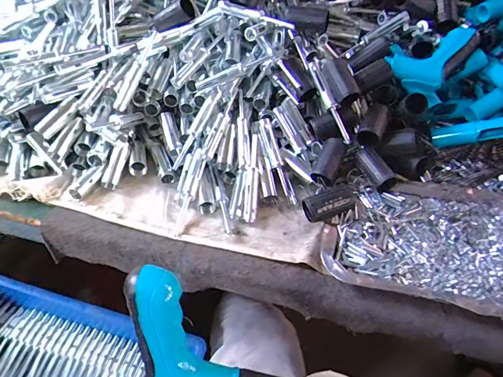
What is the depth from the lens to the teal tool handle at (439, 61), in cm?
57.5
